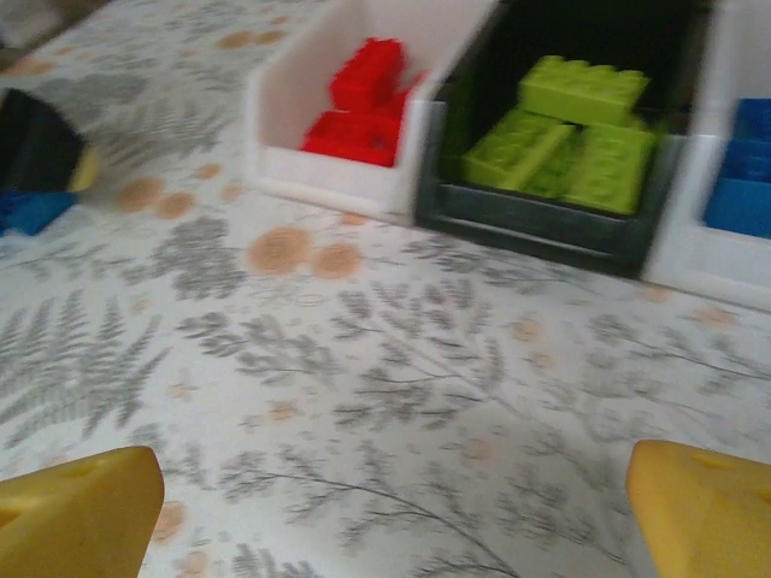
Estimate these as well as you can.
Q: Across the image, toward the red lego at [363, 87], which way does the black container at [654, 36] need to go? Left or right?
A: left
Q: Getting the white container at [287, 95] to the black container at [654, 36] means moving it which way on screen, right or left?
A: right
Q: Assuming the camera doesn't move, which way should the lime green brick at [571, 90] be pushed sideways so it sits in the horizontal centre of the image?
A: left
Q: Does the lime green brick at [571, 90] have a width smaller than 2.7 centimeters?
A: No.
